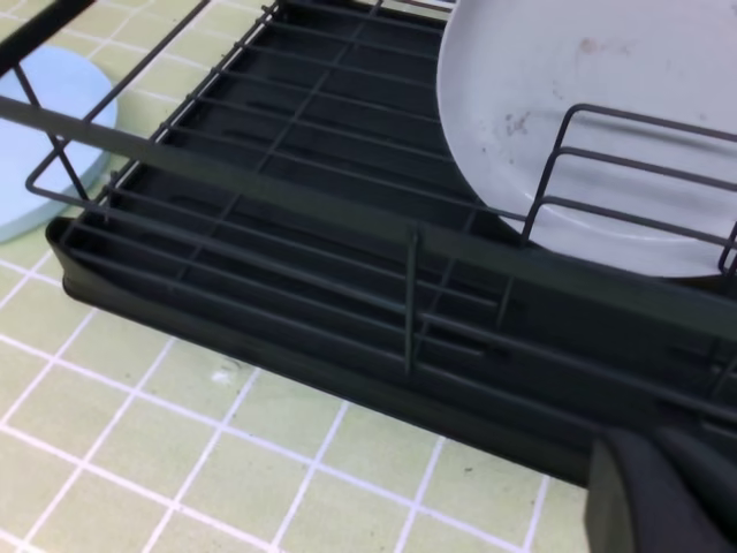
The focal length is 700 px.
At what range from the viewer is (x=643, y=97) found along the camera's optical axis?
0.33 meters

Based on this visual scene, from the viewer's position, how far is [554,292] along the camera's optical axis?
14.49 inches

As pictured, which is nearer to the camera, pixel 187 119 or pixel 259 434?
pixel 259 434

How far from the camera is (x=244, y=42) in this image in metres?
0.49

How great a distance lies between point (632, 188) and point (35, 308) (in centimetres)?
31.9

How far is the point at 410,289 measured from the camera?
262mm

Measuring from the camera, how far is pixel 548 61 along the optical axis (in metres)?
0.34

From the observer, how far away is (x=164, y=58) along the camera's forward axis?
49.8 centimetres

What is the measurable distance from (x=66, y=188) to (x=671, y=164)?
12.96 inches

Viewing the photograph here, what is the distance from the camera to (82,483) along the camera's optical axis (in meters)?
0.32

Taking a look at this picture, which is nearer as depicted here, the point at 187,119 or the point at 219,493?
the point at 219,493

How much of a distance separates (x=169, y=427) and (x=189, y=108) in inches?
8.51

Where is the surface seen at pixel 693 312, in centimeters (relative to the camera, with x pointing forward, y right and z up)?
(22.0, 10.5, -0.5)

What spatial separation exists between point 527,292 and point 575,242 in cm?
4.3

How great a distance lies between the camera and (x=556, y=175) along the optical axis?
1.226ft

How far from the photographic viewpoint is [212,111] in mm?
452

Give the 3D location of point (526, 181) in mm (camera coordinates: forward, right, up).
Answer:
(384, 93, 63)

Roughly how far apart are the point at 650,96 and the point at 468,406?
168 millimetres

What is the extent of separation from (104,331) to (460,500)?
0.20 meters

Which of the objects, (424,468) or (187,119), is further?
(187,119)

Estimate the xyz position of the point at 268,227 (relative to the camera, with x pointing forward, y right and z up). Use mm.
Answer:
(393, -49, 39)
